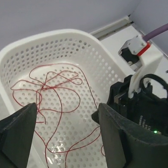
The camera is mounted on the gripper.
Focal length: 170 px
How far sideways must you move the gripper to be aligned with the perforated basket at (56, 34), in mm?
left by 30 millimeters
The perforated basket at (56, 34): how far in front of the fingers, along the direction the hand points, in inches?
8.8 inches
